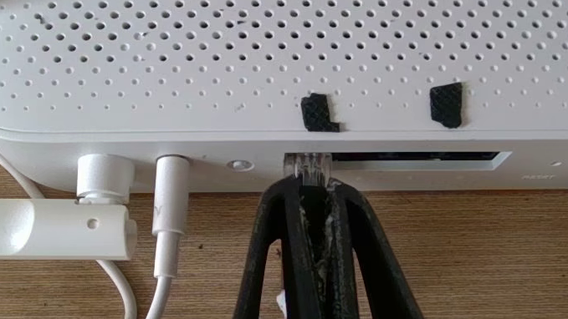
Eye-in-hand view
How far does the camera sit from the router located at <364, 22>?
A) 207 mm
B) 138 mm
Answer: B)
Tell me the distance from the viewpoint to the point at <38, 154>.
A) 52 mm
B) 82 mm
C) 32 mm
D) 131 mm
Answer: D)
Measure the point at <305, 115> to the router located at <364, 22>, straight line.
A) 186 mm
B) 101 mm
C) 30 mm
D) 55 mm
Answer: C)
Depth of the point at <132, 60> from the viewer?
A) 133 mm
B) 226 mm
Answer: A)
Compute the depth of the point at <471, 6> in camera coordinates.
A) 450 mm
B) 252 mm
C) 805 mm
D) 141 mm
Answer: D)
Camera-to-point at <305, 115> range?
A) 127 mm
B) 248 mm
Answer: A)
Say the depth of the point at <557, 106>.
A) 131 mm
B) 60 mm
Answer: A)
